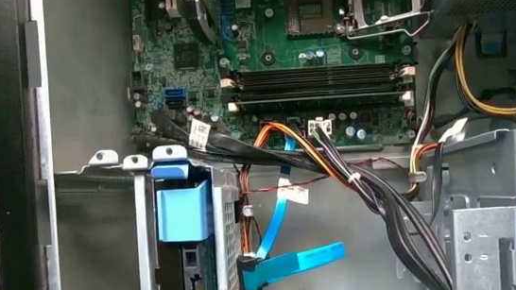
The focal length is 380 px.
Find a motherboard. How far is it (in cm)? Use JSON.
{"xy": [242, 47], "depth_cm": 32.3}
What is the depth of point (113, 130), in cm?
29.3
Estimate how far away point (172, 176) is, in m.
0.182
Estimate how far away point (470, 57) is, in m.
0.326
